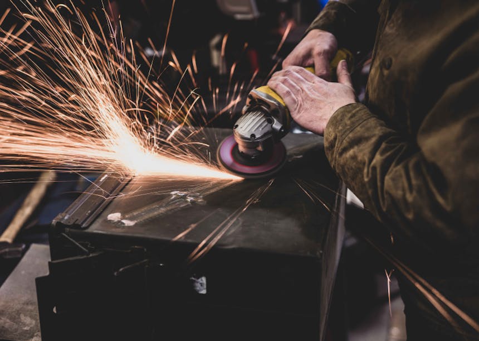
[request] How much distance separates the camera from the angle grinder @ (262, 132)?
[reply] Around 93.9 cm.
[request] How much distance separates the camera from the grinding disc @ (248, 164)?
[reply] Around 100.0 cm.
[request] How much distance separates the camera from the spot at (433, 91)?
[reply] Around 76.5 cm.
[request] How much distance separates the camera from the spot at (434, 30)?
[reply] Around 75.1 cm.
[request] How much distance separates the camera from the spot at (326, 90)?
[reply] Around 94.7 cm.
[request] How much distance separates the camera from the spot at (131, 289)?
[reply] Around 87.6 cm.
